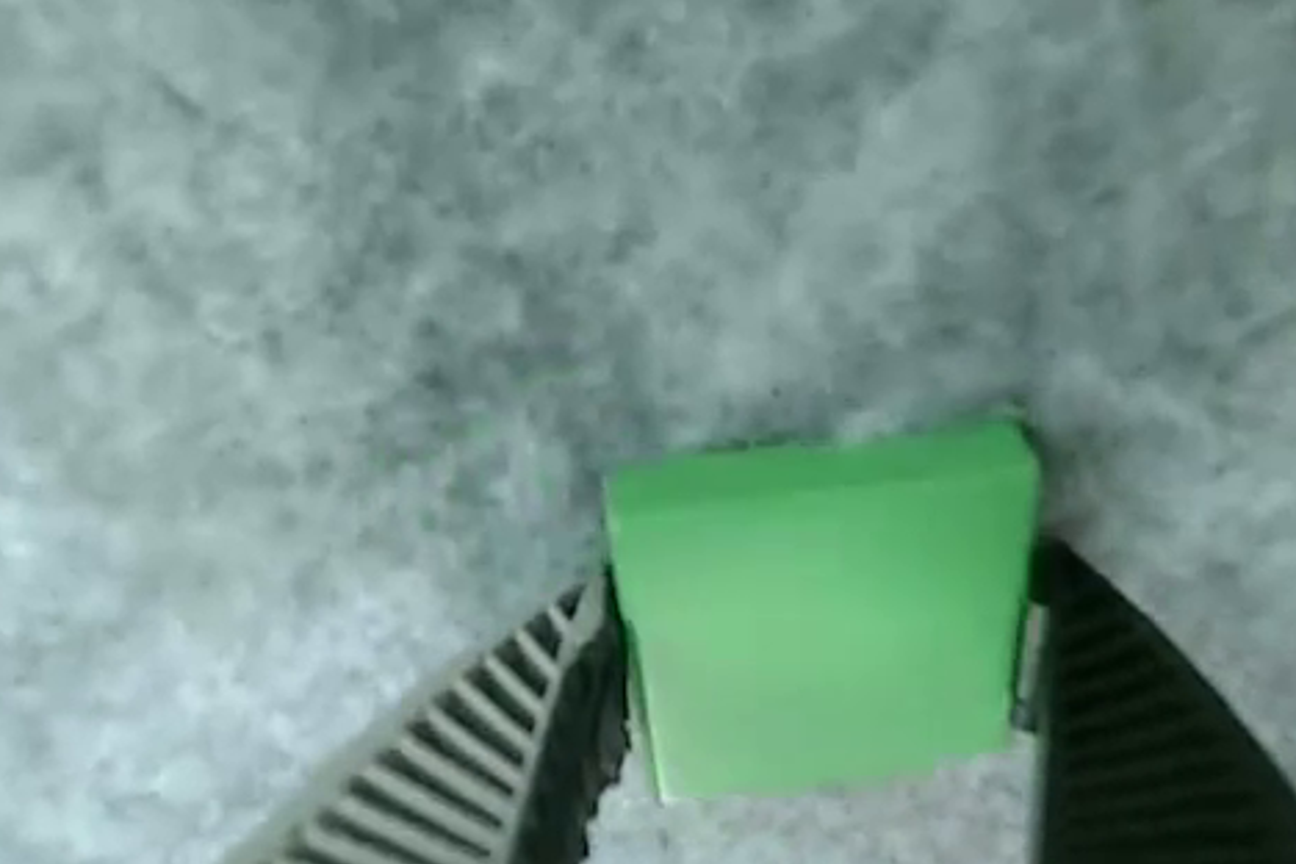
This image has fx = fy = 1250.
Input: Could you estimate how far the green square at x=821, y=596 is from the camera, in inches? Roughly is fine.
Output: 4 in
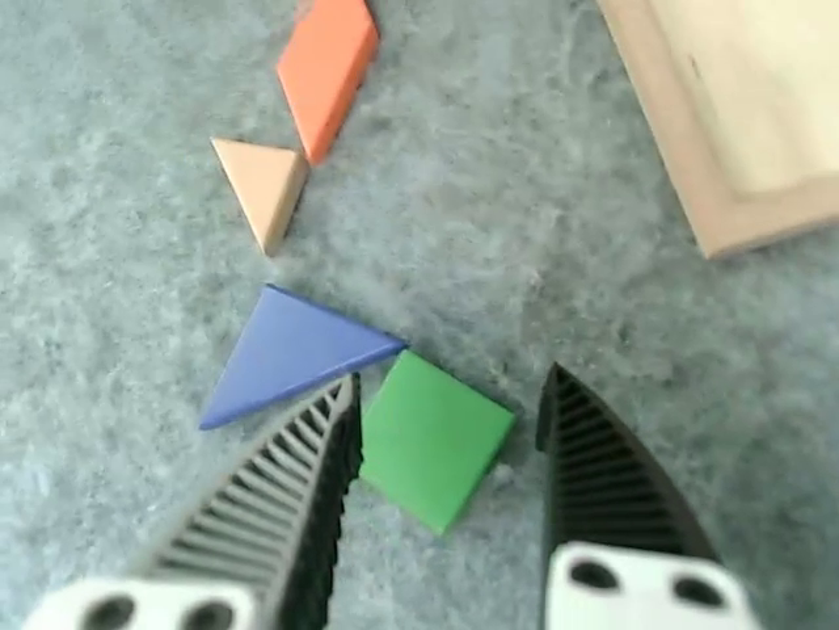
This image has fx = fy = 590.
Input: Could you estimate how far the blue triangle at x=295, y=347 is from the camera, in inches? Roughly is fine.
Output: 7 in
